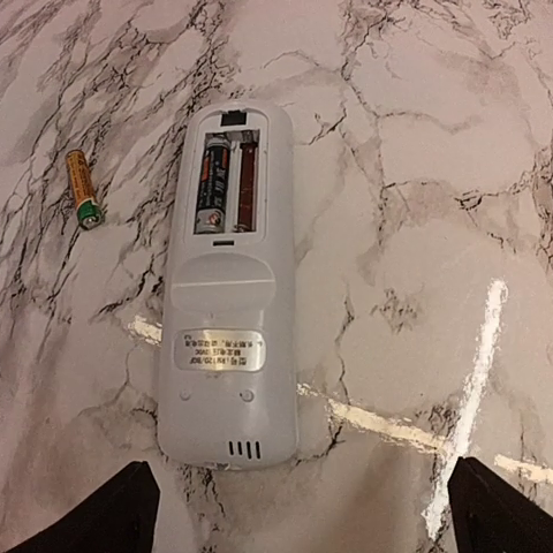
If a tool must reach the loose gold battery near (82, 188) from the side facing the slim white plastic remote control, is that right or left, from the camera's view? right
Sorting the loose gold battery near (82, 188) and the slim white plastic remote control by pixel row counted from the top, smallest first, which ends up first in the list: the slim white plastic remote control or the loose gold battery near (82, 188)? the loose gold battery
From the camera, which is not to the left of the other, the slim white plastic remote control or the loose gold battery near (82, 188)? the slim white plastic remote control
